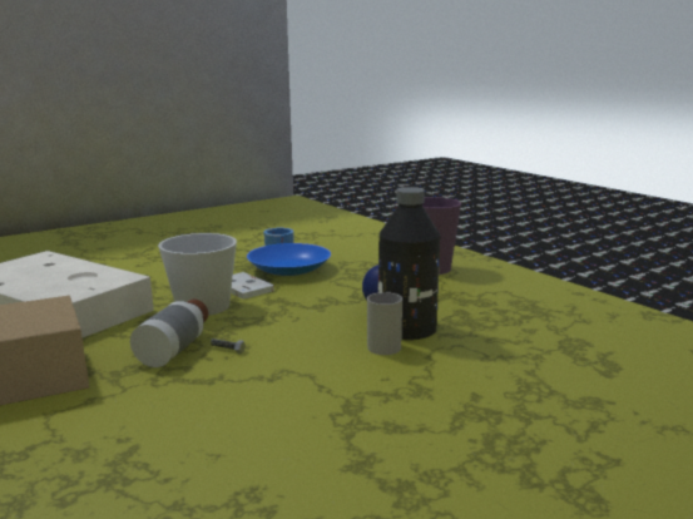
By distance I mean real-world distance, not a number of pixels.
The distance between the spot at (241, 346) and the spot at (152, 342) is 9.0cm.
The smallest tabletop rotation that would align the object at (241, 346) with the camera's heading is 66 degrees.
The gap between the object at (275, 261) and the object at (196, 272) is 7.9cm.
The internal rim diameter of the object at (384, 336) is 3.4cm.
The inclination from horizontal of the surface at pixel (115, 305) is 90 degrees.
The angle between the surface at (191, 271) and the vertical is 10 degrees.
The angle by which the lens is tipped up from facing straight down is 73 degrees.
